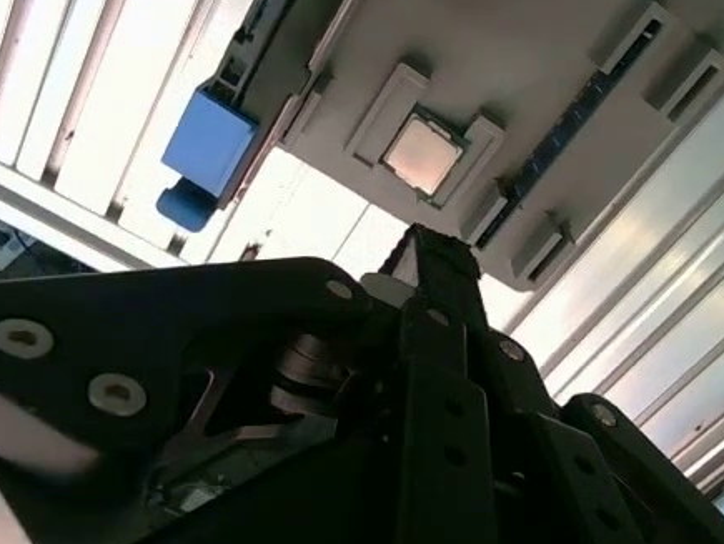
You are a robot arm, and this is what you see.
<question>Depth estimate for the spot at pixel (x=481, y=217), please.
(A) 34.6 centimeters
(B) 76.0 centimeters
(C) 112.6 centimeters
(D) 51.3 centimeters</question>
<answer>A</answer>
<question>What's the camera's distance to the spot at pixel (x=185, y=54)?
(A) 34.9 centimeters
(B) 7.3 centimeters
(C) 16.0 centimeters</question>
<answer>A</answer>
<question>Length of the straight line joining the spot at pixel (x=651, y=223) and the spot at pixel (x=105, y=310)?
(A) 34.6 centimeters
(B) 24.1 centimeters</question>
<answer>A</answer>
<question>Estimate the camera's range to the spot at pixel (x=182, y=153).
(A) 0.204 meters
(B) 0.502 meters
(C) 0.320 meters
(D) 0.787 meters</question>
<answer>A</answer>
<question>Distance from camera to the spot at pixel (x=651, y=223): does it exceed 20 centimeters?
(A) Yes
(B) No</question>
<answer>A</answer>
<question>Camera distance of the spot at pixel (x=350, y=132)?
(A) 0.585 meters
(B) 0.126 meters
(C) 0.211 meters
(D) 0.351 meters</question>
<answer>D</answer>
